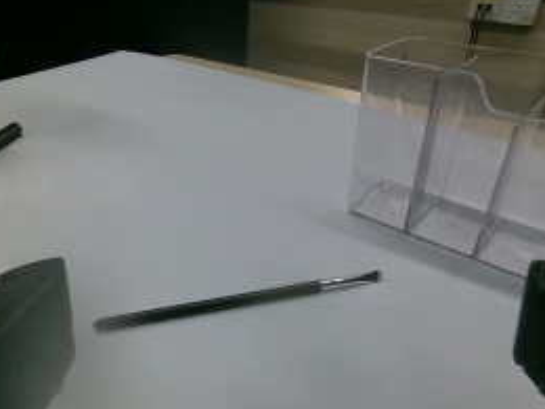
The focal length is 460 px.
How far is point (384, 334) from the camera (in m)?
0.214
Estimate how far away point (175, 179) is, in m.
0.345
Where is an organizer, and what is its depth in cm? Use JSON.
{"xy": [497, 128], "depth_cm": 21.8}
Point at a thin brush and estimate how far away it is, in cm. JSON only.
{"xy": [116, 321], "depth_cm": 22.2}
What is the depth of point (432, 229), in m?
0.266
